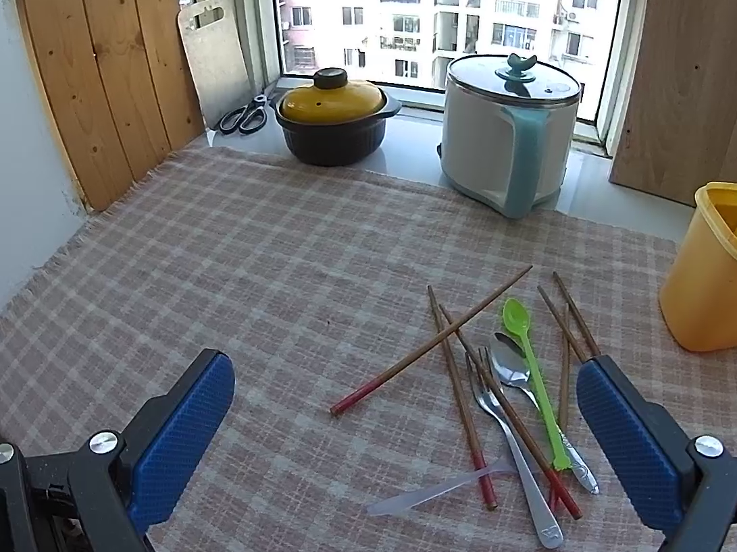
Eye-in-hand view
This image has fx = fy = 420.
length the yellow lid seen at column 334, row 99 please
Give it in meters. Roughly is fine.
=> 0.14 m
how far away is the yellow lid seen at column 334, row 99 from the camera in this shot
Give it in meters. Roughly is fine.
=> 0.54 m
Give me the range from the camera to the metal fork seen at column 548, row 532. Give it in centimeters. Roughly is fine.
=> 23 cm
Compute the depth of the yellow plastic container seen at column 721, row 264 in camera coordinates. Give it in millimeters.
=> 275 mm
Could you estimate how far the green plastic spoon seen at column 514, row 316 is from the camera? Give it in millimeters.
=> 378 mm
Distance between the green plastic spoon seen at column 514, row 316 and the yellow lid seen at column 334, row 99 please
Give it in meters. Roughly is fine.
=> 0.36 m
